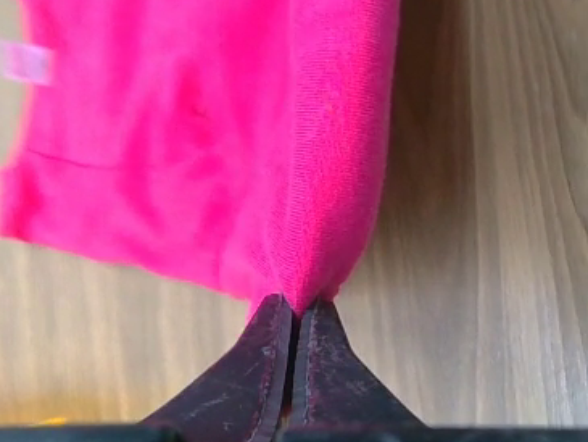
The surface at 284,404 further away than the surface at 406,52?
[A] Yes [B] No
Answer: [B] No
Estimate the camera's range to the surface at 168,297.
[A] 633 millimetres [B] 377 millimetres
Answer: [B] 377 millimetres
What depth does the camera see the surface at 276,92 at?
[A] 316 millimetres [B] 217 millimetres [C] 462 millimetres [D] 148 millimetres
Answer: [A] 316 millimetres
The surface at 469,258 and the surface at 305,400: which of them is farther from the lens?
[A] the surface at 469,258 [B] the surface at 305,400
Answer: [A] the surface at 469,258
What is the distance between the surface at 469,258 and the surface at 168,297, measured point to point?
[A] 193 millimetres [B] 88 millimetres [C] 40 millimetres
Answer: [A] 193 millimetres
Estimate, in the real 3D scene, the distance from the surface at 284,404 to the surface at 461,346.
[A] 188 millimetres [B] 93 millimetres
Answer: [A] 188 millimetres
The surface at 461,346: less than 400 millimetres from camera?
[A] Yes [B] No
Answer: [A] Yes
